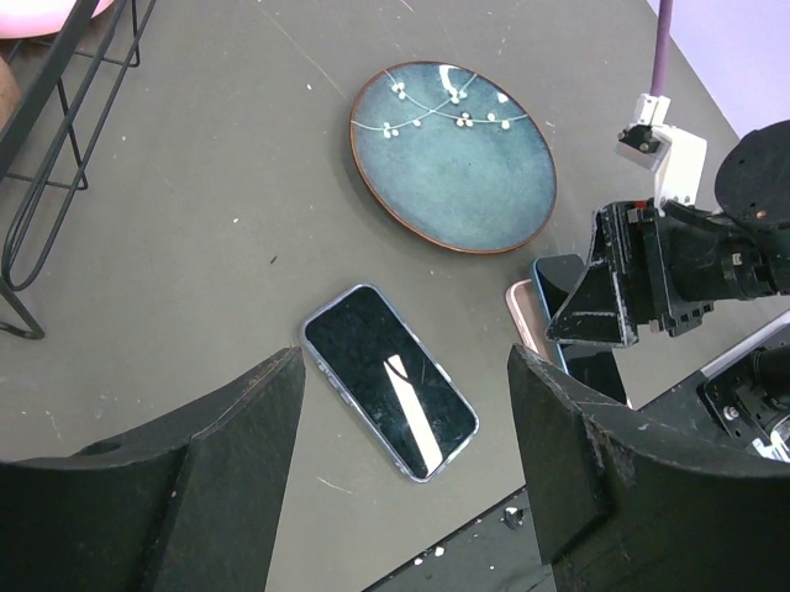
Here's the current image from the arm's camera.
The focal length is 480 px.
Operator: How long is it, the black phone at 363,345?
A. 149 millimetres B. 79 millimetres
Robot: A
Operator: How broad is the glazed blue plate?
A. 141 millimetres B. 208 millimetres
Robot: B
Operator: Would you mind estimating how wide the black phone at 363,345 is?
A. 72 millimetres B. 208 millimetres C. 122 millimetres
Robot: A
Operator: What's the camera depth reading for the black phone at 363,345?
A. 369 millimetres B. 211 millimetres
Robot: A
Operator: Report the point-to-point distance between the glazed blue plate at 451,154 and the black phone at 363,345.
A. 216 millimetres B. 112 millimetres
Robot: A
